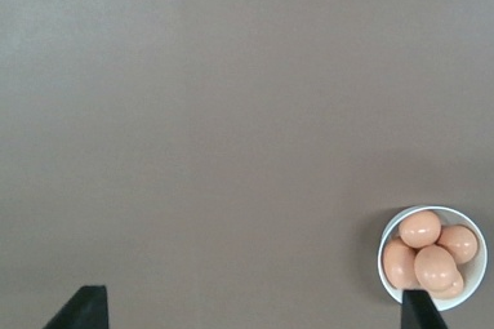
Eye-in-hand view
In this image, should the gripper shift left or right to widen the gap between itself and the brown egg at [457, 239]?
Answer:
Left
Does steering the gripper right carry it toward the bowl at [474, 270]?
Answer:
Yes
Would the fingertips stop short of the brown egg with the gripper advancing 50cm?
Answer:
No
